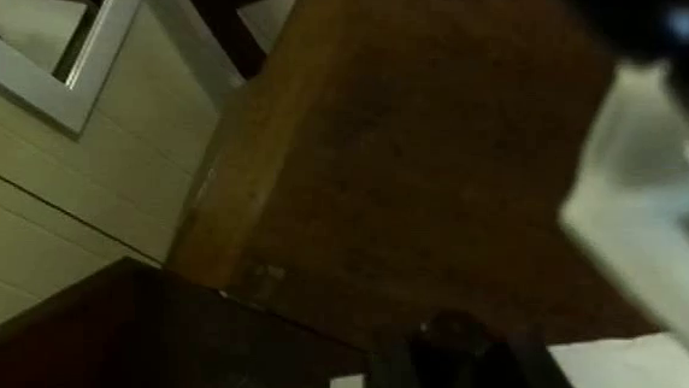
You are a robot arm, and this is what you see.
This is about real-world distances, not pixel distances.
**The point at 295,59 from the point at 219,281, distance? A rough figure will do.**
18 cm

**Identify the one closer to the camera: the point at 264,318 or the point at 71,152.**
the point at 264,318

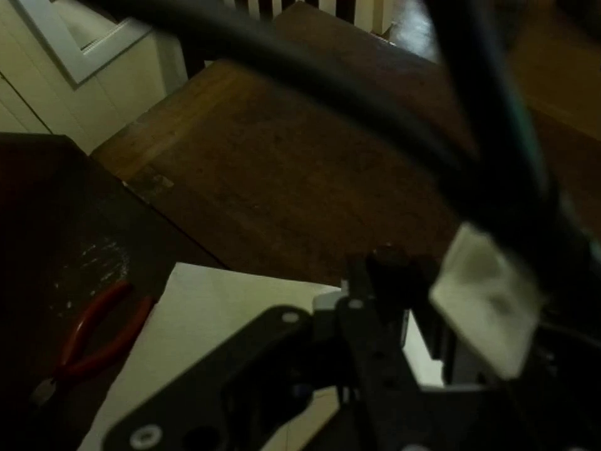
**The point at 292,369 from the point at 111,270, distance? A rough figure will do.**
34 cm

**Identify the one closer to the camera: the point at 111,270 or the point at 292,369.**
the point at 292,369

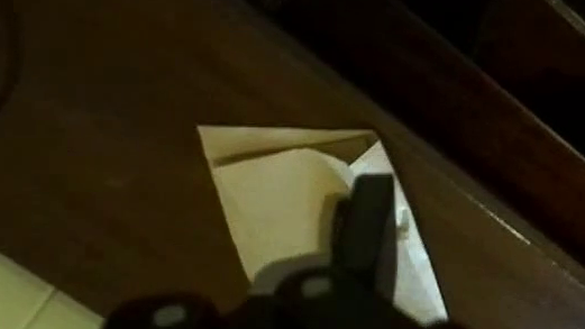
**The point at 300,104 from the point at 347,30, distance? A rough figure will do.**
12 cm

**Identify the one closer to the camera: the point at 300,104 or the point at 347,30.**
the point at 300,104

